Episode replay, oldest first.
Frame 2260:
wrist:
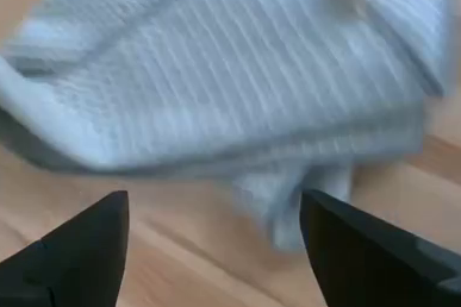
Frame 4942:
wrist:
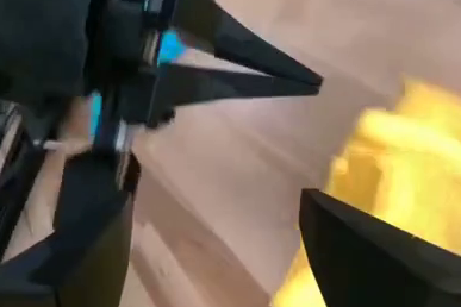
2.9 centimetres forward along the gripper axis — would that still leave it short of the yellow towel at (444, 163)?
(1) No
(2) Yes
(2) Yes
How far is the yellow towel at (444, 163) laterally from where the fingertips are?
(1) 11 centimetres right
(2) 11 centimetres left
(1) 11 centimetres right
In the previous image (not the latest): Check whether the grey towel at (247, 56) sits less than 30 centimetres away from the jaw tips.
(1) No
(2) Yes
(2) Yes
